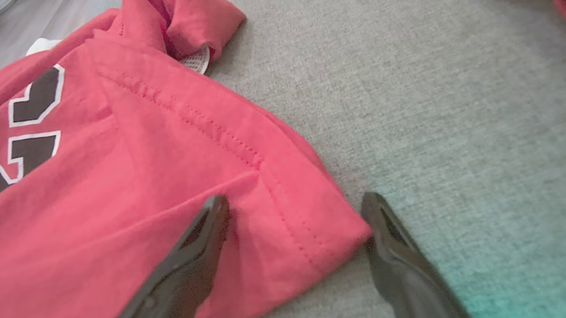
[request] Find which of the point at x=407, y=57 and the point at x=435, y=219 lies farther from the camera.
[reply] Comparing the point at x=407, y=57 with the point at x=435, y=219, the object at greater depth is the point at x=407, y=57.
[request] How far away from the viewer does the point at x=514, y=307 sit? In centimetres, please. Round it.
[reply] From the viewpoint of this photo, the point at x=514, y=307 is 7 cm away.
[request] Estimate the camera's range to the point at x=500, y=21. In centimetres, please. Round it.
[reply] The point at x=500, y=21 appears at a camera distance of 12 cm.
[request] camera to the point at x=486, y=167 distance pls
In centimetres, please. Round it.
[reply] Seen from the camera, the point at x=486, y=167 lies at a depth of 9 cm.
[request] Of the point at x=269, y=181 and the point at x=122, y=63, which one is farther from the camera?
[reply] Of the two, the point at x=122, y=63 and the point at x=269, y=181, the farther is the point at x=122, y=63.
